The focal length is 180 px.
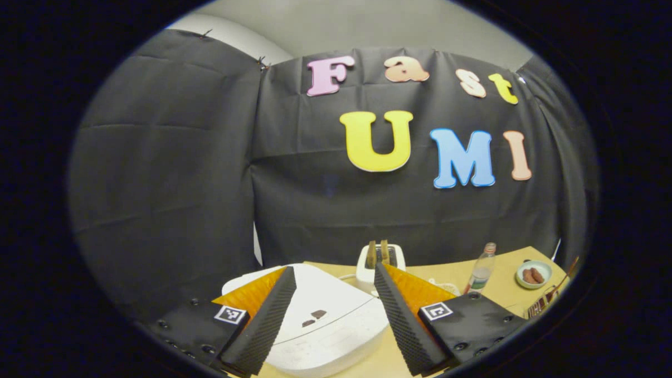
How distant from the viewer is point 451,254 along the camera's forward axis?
634 millimetres

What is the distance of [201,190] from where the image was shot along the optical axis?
527 mm

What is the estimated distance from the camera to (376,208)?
2.175 feet

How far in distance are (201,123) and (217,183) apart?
28.3 centimetres

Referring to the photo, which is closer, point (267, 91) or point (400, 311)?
point (400, 311)

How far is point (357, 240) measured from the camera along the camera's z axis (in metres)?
0.692

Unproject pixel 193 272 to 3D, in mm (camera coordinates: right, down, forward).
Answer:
(-532, 355, 431)

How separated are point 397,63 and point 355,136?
1.556ft

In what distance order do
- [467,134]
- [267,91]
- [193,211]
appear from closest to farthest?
[193,211]
[467,134]
[267,91]

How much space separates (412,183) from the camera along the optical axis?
63.5cm

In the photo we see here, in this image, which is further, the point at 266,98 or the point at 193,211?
the point at 266,98

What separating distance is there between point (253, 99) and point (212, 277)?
0.954 metres

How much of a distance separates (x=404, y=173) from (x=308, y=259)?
22.89 inches

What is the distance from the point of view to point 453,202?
60.9 centimetres

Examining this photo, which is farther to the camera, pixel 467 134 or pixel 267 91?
pixel 267 91

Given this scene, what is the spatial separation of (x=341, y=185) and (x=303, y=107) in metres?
0.402

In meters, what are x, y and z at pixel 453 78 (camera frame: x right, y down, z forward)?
(0.553, -0.582, 0.529)

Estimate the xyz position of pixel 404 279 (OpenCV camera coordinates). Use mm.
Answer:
(49, 73, 105)

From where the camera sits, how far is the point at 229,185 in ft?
2.121

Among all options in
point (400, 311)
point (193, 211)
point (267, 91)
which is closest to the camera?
point (400, 311)

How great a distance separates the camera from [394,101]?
2.001 ft

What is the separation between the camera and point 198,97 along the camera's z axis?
44.9cm

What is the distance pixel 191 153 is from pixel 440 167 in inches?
36.59
